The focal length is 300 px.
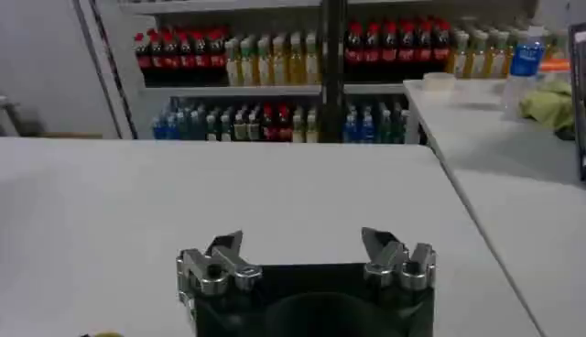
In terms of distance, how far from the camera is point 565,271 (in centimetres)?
35.3

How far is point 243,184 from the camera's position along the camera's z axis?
543 millimetres

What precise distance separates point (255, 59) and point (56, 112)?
1.838 metres

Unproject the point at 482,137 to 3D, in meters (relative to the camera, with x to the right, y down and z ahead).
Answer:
(0.421, -0.083, 0.680)

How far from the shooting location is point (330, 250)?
39.7 cm

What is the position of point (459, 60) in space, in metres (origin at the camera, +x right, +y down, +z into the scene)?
(0.671, -0.468, 1.242)

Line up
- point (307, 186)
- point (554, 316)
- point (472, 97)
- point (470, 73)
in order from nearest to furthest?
point (554, 316)
point (307, 186)
point (472, 97)
point (470, 73)

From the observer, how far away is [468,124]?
754mm

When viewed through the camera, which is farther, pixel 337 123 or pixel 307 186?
pixel 337 123

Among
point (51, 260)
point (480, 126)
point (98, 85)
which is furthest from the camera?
point (98, 85)

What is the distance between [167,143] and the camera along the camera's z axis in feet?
2.348

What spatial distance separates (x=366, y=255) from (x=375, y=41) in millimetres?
1119

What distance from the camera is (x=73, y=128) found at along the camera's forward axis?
2.285 meters

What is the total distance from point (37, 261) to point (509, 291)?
0.581 meters

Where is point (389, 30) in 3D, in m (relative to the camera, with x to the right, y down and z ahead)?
(0.383, -0.593, 1.245)

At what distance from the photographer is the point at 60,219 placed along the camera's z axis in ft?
1.556

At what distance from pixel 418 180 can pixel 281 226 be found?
263 millimetres

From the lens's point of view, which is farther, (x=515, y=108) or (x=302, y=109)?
(x=302, y=109)

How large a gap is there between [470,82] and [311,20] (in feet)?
2.740

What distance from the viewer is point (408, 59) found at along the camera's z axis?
1268mm

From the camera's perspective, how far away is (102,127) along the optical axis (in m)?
2.254

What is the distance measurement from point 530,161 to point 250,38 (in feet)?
3.889

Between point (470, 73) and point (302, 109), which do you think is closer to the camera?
point (470, 73)
